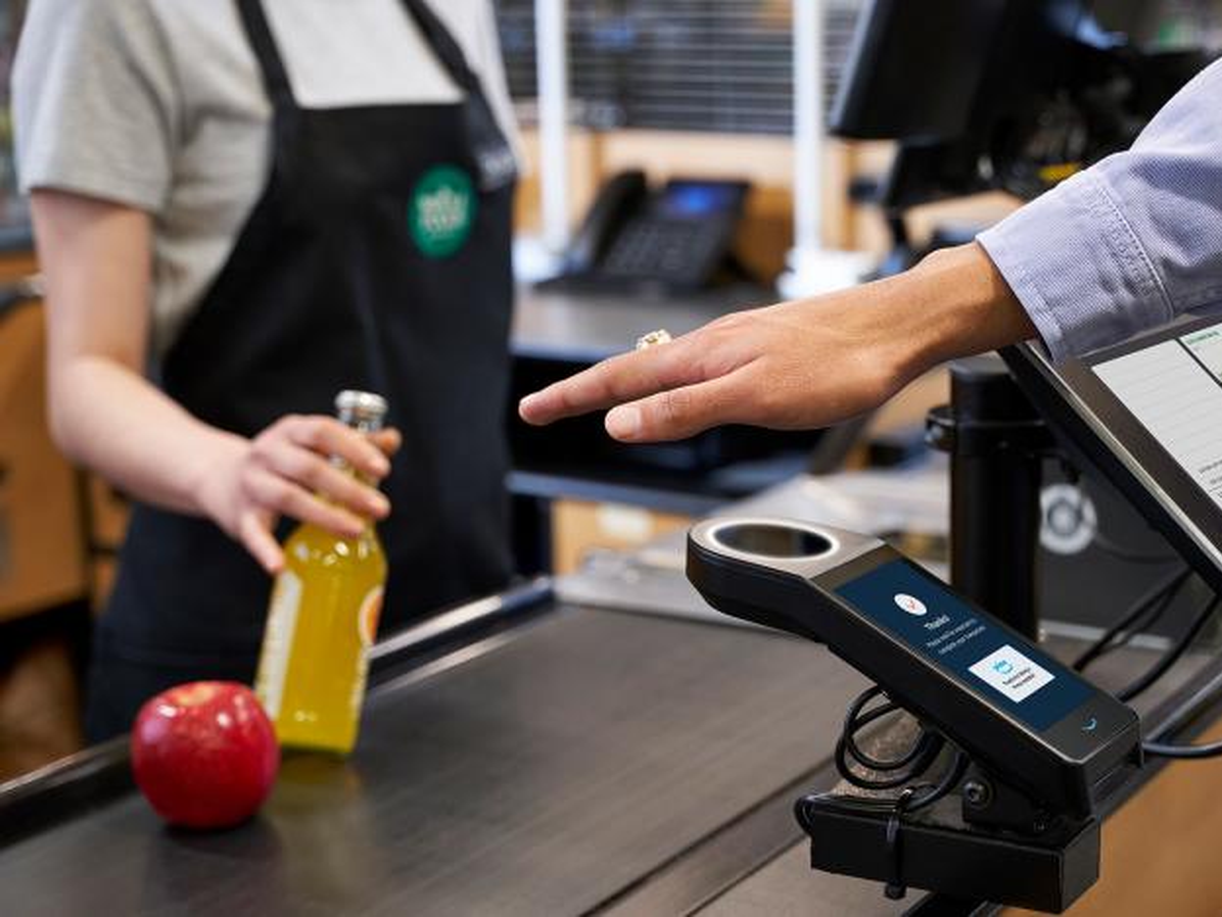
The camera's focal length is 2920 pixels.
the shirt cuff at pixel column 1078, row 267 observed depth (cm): 134
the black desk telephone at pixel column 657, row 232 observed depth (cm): 411
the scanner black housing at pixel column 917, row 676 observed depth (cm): 135
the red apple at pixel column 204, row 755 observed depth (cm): 153
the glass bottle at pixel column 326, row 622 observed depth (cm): 167
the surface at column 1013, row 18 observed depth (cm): 193
